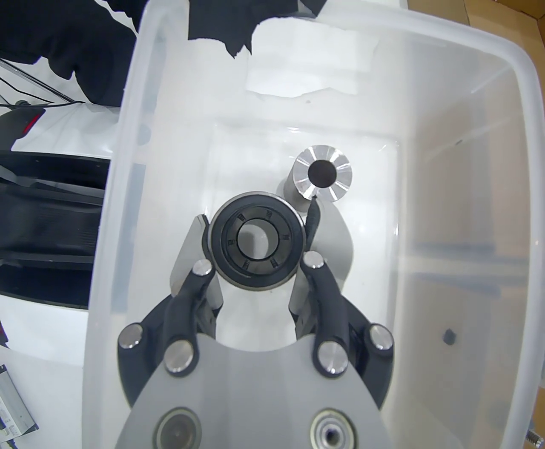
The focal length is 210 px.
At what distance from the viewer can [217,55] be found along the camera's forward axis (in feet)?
0.38

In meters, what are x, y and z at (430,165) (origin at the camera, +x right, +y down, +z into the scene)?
(0.126, -0.038, 0.147)

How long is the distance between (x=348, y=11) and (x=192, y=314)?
0.14 meters

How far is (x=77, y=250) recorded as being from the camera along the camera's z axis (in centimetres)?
46.0

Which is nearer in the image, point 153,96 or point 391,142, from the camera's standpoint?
point 153,96

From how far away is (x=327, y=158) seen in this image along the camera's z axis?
127 mm

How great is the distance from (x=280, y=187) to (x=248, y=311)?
10.7 cm

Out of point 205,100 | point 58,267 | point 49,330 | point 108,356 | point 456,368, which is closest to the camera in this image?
point 108,356

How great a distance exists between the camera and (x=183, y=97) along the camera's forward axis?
13.7cm

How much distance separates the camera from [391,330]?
0.16m

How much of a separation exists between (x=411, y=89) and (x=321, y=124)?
6.9cm

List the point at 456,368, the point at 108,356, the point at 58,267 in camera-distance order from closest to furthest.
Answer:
the point at 108,356 < the point at 456,368 < the point at 58,267

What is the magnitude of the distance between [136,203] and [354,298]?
0.563 feet

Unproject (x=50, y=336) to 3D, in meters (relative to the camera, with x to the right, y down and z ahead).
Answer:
(-0.439, 0.248, 0.375)

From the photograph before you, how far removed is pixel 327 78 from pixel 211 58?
7.2cm

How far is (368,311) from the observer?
167 millimetres

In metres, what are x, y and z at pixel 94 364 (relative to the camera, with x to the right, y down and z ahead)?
(-0.063, 0.055, 0.070)

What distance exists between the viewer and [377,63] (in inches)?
4.30

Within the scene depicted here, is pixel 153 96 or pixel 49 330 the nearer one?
pixel 153 96

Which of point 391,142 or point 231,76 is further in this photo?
point 391,142

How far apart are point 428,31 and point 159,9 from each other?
128 millimetres

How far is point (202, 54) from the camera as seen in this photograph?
0.11 m

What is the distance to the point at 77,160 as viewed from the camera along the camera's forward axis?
406 mm
